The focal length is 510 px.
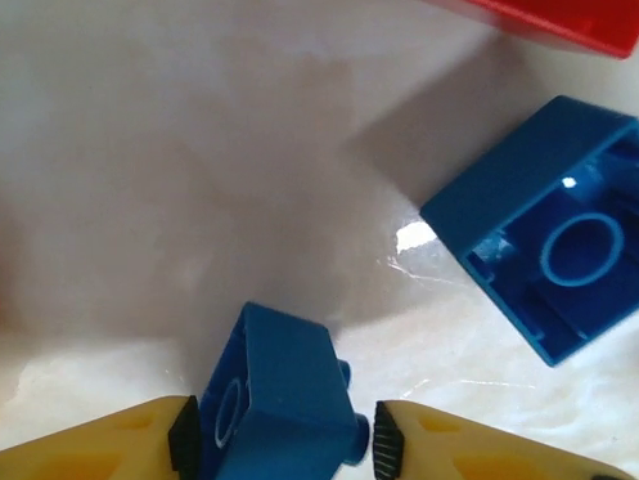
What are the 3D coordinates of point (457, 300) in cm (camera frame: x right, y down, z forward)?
(2.9, 1.3, 11.1)

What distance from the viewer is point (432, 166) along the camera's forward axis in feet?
0.319

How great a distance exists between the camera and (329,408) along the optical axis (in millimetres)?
82

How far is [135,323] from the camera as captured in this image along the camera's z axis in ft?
0.337

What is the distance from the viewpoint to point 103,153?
87 mm

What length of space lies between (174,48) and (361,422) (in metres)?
0.070

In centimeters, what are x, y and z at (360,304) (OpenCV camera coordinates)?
(0.9, 1.4, 10.8)

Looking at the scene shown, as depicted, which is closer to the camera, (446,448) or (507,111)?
(446,448)

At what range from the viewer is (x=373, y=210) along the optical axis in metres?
0.099

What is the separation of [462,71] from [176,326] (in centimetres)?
7.4

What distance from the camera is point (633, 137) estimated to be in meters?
0.075

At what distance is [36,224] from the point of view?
91 mm

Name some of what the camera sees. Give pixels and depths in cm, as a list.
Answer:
- small blue lego (266, 440): 7.7 cm

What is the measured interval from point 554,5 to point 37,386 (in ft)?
0.387

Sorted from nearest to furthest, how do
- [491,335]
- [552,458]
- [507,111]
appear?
[552,458], [507,111], [491,335]

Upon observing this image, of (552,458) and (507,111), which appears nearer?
(552,458)

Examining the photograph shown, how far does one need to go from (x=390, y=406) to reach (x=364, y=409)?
1.42 inches

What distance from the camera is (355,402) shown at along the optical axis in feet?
0.395
